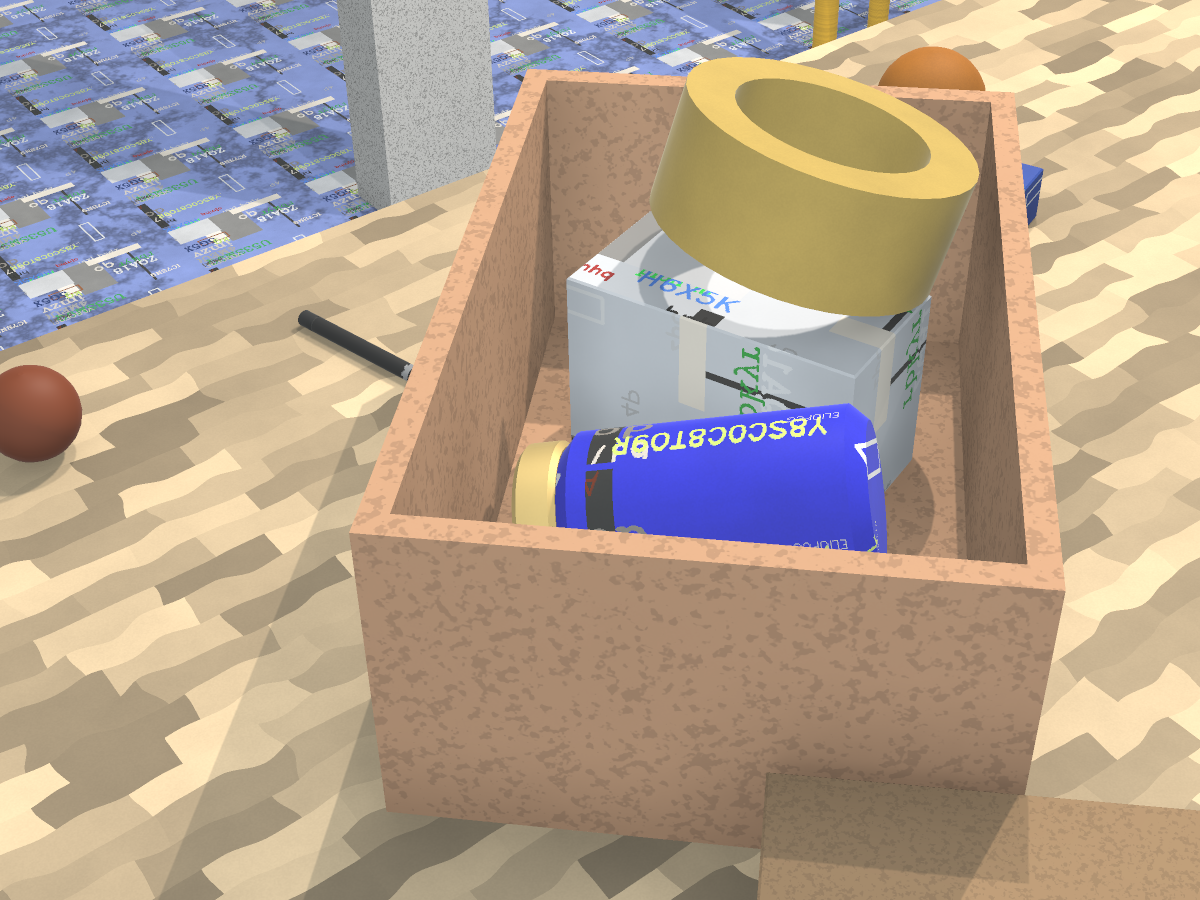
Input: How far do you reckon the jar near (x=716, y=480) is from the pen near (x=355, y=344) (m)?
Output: approximately 0.265m
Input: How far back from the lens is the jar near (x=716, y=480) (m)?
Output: approximately 0.562m
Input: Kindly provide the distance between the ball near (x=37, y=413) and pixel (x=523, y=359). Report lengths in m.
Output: approximately 0.195m
